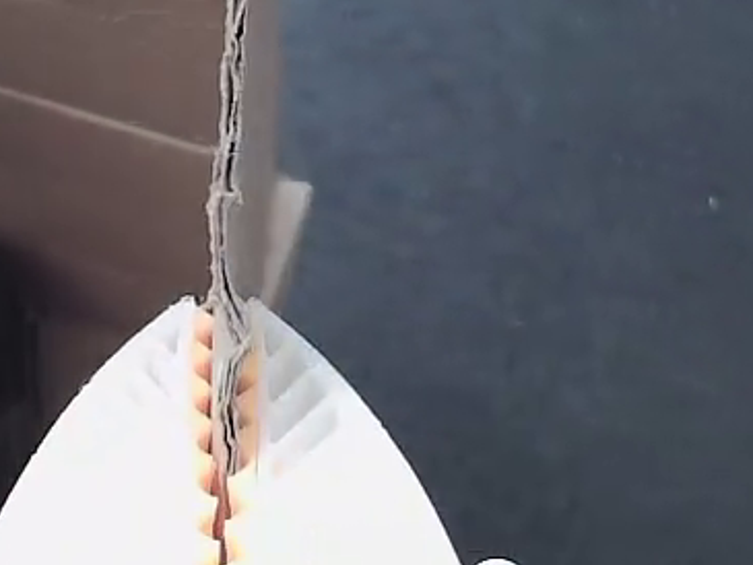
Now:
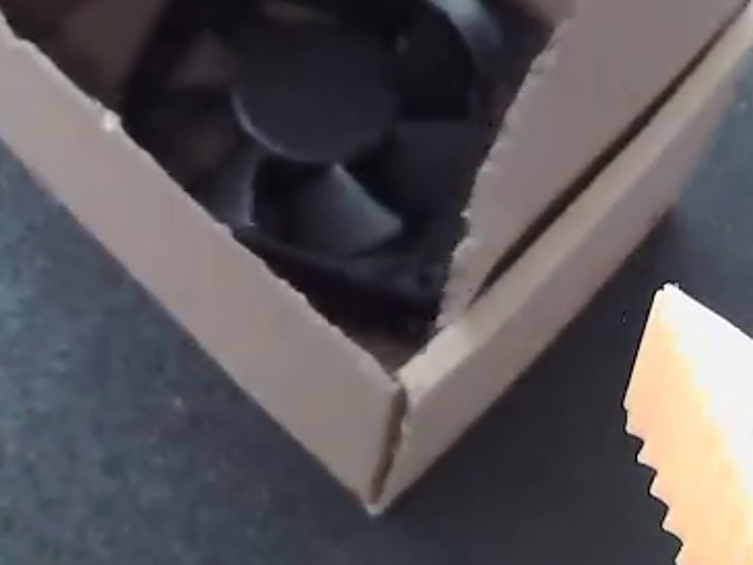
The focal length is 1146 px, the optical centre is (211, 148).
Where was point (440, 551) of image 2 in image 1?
out of view
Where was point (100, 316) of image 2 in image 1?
out of view
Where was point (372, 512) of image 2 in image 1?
out of view
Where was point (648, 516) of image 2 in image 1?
out of view
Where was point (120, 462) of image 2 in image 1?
out of view
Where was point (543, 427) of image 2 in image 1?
out of view
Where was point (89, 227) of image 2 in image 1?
out of view
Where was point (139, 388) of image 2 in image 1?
out of view
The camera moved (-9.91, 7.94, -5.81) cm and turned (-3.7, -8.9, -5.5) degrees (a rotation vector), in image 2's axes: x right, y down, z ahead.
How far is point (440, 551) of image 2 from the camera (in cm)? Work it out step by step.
Same point in image 1: out of view, so can't triangulate
Estimated depth ≈ 25.4 cm
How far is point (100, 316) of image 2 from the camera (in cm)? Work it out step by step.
Same point in image 1: out of view, so can't triangulate
Estimated depth ≈ 29.2 cm
